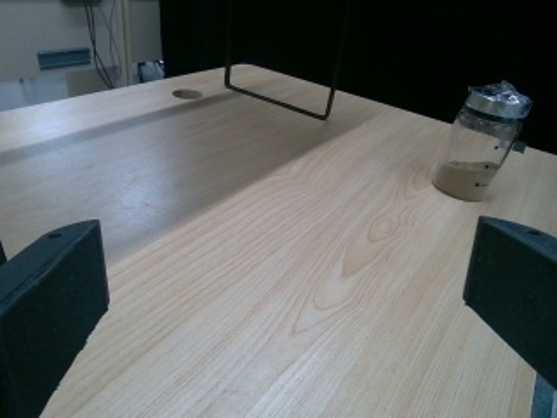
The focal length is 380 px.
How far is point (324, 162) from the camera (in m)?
0.495
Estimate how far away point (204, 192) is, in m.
0.406
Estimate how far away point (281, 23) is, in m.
1.291
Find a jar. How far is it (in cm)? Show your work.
Pixel: (479, 141)
Endpoints: (457, 197), (507, 82)
Size in the image = √((507 − 457)² + (197 − 82)²) = 125 px
Physical size ≈ 13.3 cm
Depth = focal length × physical size / size in the image = 380 × 13.3 / 125 = 40.4 cm
